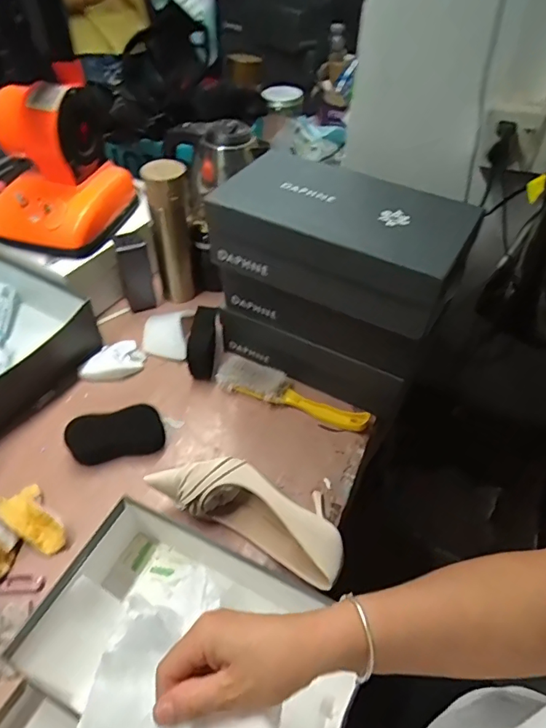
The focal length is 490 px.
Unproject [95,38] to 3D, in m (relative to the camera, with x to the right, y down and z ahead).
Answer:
(-0.529, -0.971, 1.453)

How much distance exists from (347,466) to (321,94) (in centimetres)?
94.1

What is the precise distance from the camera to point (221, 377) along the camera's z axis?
73.8 centimetres

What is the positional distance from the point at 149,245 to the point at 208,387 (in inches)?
10.71

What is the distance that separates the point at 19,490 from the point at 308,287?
44.9 cm

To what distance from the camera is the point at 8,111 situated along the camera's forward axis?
723mm

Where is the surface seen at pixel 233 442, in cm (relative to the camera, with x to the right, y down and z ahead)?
(-5.5, 11.0, 68.1)

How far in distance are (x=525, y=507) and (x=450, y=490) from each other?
0.175 m

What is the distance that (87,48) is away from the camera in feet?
4.822

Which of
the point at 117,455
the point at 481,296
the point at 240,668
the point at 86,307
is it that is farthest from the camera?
the point at 481,296

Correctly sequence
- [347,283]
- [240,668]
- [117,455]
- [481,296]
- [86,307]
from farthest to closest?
[481,296]
[86,307]
[117,455]
[347,283]
[240,668]

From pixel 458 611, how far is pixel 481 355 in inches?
29.17

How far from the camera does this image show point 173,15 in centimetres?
136.7

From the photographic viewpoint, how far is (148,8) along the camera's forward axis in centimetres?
154.1

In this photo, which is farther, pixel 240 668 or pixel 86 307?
pixel 86 307

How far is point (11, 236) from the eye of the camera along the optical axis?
0.772 meters

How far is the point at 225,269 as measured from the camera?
653 mm

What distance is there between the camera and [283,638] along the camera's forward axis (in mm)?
337

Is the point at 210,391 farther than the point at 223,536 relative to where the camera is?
Yes

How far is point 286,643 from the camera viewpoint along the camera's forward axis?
0.335 m

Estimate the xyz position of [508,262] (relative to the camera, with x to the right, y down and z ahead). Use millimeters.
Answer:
(383, -165, 792)

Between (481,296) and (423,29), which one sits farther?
(481,296)

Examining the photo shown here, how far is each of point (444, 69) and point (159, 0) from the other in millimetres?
1101
